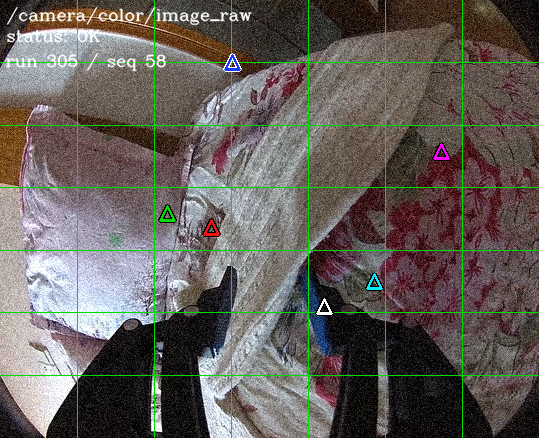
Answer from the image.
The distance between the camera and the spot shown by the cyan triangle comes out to 8.8 centimetres.
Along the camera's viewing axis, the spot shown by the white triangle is 8.0 centimetres out.
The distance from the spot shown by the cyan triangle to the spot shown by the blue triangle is 48.8 centimetres.
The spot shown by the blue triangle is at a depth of 36.5 centimetres.
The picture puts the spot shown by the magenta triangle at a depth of 6.7 centimetres.
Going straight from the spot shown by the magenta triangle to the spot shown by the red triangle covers 22.4 centimetres.
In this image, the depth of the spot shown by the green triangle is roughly 30.3 centimetres.
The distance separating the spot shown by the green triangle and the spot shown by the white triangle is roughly 29.4 centimetres.
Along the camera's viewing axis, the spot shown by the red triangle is 23.3 centimetres out.
